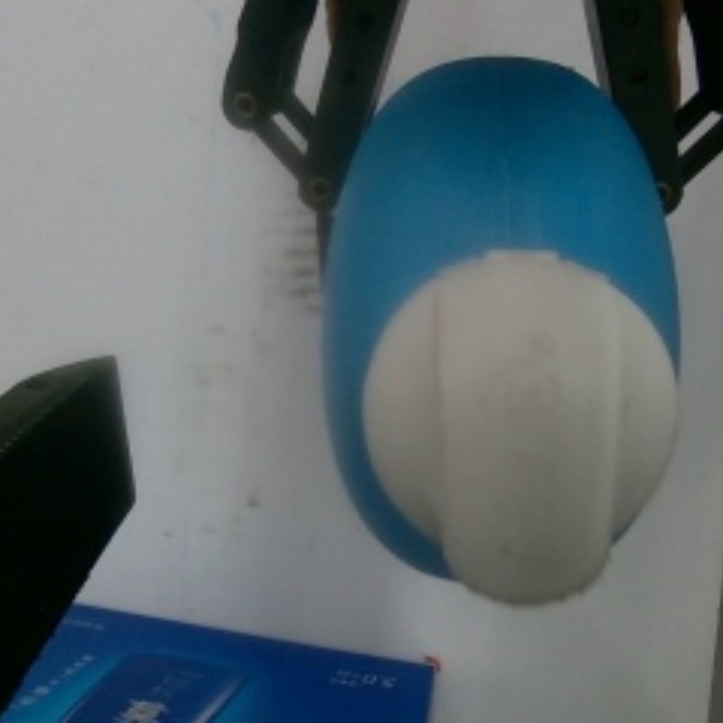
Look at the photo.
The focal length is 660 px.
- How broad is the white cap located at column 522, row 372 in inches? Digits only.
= 1.4
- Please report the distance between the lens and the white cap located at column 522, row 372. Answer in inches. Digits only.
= 2.6
